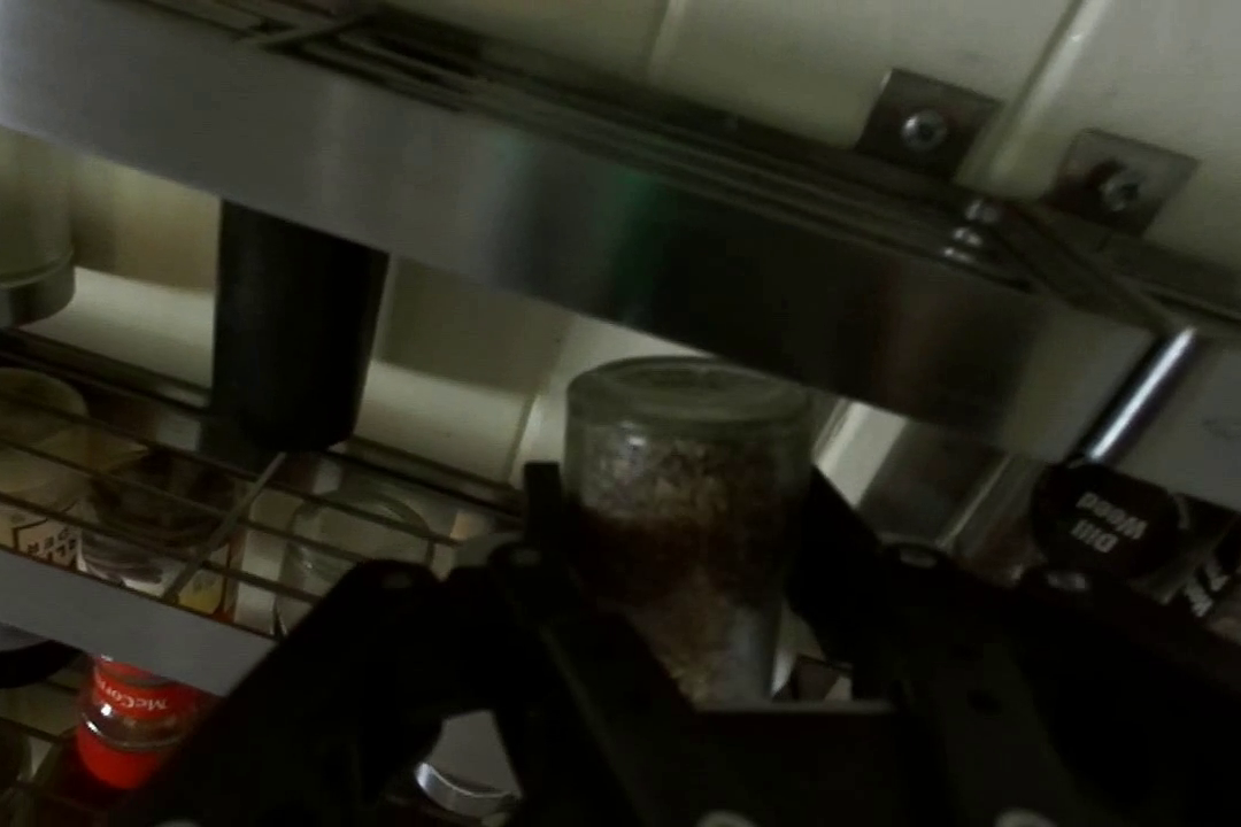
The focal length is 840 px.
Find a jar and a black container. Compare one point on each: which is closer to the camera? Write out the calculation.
Jar: at (686, 461), depth ≈ 13.5 cm
Black container: at (299, 296), depth ≈ 18.5 cm
Compare the depths: 13.5 < 18.5
Closer to the camera: jar
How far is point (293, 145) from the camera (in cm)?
13.2
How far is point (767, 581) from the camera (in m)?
0.14
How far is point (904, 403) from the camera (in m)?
0.14
